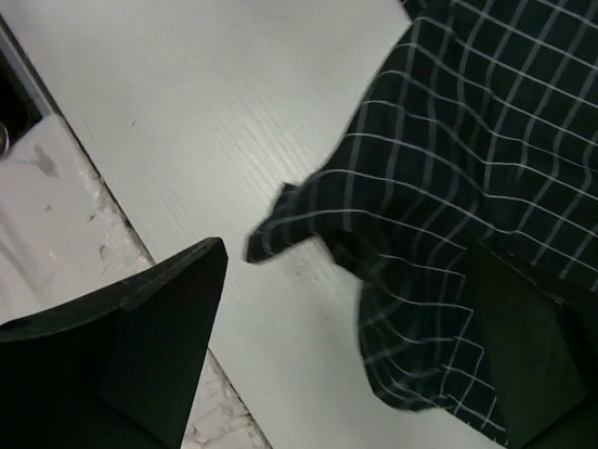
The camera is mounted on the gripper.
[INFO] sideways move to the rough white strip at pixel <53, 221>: Left 20.5 cm.
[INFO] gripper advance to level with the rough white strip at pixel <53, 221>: 9.4 cm.
